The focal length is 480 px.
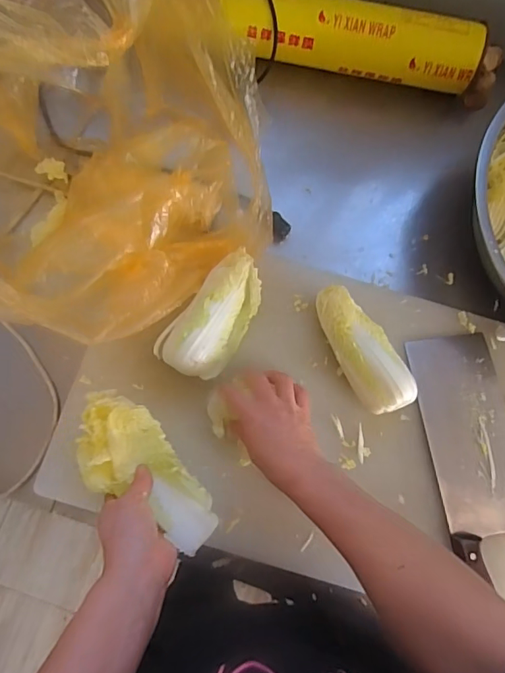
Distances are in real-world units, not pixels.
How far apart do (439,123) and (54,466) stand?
0.707m

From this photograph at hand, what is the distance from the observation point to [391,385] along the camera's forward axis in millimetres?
509

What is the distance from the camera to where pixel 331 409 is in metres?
0.559

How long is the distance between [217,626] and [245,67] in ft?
1.834

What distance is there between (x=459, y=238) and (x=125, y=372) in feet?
1.495

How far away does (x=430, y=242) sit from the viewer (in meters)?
0.630

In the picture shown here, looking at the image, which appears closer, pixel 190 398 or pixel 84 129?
pixel 190 398

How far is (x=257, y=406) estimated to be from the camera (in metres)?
0.492

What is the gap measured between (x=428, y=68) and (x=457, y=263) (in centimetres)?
25.6

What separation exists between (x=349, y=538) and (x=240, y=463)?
17.4cm

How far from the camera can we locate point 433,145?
0.733 metres

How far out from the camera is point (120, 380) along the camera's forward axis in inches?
21.62

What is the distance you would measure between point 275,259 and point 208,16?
26.4 cm

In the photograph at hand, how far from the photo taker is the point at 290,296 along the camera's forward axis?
58.3 cm

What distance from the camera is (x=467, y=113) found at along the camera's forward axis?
0.696m

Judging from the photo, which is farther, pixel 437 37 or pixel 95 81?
pixel 437 37

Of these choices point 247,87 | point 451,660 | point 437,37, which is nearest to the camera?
point 451,660

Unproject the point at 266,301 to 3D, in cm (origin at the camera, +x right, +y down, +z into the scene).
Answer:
(1.7, -4.3, 58.3)

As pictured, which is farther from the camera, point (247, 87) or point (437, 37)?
point (437, 37)

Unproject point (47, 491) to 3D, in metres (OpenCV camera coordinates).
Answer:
(-0.226, 0.172, 0.526)

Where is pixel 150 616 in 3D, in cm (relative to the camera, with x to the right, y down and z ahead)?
(-8.0, 22.1, 37.4)

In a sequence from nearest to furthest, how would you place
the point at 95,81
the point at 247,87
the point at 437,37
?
the point at 247,87 → the point at 95,81 → the point at 437,37

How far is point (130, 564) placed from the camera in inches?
15.13
